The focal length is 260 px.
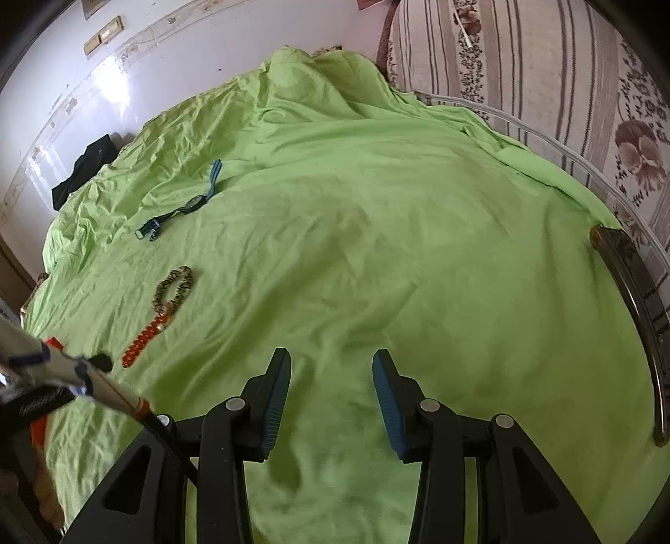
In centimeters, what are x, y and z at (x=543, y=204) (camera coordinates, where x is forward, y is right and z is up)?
(16.0, 18.7, 7.4)

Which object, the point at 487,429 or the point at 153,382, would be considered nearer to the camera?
the point at 487,429

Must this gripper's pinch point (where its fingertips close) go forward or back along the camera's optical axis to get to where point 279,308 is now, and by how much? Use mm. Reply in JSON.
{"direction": "forward", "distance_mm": 53}

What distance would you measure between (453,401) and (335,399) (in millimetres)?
61

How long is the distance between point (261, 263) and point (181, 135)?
441 mm

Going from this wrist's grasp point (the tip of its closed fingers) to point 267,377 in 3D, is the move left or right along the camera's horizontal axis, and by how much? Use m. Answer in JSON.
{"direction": "left", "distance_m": 0.026}

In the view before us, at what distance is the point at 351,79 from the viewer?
385 mm

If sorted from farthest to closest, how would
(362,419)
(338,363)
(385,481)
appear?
(338,363) > (362,419) > (385,481)

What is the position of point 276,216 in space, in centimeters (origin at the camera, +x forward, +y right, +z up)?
(26.6, -5.8, 7.8)

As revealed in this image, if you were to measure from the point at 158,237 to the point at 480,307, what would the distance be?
445mm

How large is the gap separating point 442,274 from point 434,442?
0.120 meters

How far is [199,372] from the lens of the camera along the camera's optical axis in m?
0.164

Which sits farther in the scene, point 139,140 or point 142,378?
point 139,140

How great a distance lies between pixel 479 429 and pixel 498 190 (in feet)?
0.710

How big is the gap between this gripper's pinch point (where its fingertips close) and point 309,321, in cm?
4.4

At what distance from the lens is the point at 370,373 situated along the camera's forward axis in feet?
0.436

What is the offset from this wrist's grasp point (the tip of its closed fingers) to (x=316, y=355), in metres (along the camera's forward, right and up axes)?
(0.020, -0.010, -0.003)

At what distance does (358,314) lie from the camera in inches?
6.31

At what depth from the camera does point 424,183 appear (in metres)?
0.220

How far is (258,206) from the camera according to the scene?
29.6 cm

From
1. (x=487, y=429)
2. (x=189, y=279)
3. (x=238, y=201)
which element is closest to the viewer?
(x=487, y=429)

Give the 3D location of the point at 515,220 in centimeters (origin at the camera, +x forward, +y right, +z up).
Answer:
(16.5, 15.0, 5.6)

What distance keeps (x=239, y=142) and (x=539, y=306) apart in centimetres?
53.1

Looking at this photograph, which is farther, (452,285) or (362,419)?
(452,285)

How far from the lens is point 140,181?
0.417 m

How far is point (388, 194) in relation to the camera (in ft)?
0.755

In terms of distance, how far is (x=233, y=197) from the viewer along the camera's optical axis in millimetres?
347
